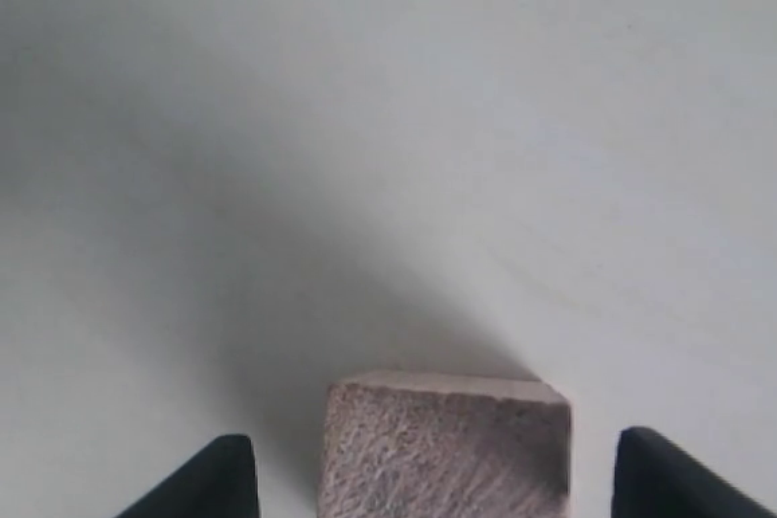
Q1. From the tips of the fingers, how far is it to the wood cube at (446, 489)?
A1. Around 1.2 cm

